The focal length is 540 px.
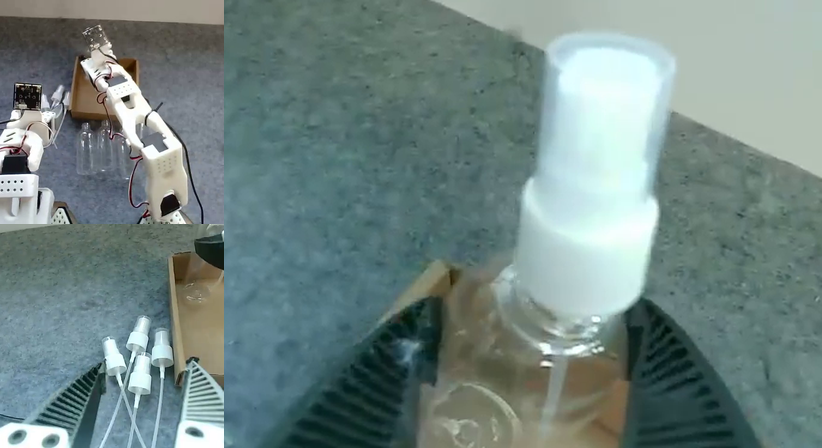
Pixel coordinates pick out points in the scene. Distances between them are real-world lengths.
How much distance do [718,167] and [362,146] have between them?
0.570 ft

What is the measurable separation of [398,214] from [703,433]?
0.171 m

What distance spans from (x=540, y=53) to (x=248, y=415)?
0.748 ft

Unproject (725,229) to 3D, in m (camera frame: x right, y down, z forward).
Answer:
(0.093, 0.002, 0.248)

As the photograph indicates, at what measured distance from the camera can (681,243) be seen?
0.241 metres

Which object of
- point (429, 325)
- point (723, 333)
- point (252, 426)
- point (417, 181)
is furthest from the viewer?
point (417, 181)

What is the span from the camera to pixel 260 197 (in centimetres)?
22.7

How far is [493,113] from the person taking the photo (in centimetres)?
27.4

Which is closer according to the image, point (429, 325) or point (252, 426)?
point (429, 325)

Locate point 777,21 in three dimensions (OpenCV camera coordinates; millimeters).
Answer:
(113, -90, 239)

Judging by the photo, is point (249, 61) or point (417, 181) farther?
point (249, 61)

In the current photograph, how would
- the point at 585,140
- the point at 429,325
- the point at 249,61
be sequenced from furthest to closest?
the point at 249,61, the point at 429,325, the point at 585,140

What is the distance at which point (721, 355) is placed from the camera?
212 millimetres

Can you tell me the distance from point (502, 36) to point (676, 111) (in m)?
0.108

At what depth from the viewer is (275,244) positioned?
0.215 meters

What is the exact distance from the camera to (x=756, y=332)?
0.220 meters

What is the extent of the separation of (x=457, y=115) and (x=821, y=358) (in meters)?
0.193

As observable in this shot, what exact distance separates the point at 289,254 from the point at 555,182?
0.154 metres

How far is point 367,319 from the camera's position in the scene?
7.99 inches

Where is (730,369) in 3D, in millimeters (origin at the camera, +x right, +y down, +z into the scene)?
(79, 56, 209)

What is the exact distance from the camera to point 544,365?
112 millimetres

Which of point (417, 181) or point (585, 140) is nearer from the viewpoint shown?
point (585, 140)

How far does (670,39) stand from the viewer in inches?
10.56
